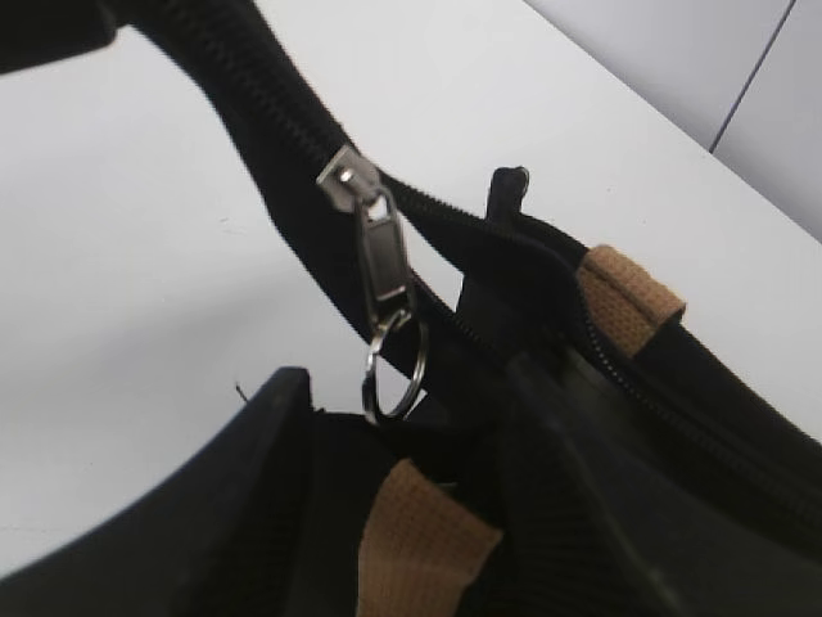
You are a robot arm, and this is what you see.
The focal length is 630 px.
<question>to reach the zipper at (382, 256) the gripper should move how much each direction in its frame
I need it in mm. Answer in JSON. Count left and up and forward as positive.</question>
<answer>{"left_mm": 5, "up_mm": 29, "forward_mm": 12}</answer>
